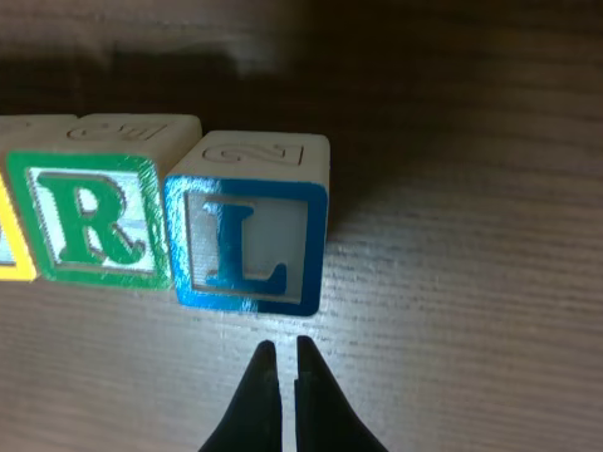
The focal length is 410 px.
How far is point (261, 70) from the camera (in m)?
0.09
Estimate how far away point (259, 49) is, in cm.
8.9
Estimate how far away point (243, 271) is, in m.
0.08
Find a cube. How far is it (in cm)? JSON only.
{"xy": [248, 181], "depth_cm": 7.1}
